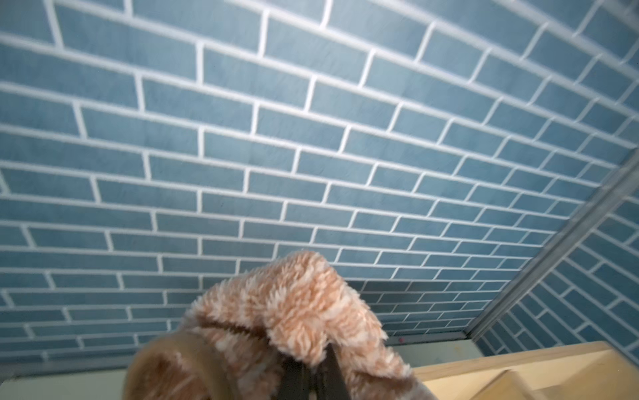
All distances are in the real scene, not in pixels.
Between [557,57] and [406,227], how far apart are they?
30.7 centimetres

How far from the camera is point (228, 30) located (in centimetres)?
23.0

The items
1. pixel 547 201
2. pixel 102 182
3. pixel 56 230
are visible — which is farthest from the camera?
pixel 547 201

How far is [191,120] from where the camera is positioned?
26.8 cm

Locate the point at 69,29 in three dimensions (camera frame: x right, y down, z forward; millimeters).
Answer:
(-227, -156, 208)

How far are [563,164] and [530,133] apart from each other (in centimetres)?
13.5

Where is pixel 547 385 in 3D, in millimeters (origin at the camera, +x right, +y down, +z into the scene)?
(320, 226, 304)

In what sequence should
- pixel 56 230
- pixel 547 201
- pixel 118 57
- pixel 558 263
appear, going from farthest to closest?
pixel 558 263
pixel 547 201
pixel 56 230
pixel 118 57

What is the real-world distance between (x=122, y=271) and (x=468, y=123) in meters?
0.59

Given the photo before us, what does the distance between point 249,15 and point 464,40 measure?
10.09 inches

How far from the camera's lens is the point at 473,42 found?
0.28 metres

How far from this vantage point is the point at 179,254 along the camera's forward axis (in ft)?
1.21

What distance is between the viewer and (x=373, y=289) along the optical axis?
525 millimetres

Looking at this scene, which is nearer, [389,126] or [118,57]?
[118,57]

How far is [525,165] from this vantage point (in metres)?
0.41

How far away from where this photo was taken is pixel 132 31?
21.7 cm

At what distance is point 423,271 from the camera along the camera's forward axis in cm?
52.5

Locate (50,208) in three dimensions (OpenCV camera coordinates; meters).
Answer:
(-0.342, 0.000, 0.289)

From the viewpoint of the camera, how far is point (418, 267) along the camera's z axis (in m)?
0.51

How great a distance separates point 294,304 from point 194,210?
1.001 ft

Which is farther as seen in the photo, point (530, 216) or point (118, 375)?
point (530, 216)

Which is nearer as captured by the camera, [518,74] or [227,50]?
[227,50]

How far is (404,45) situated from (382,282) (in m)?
0.42
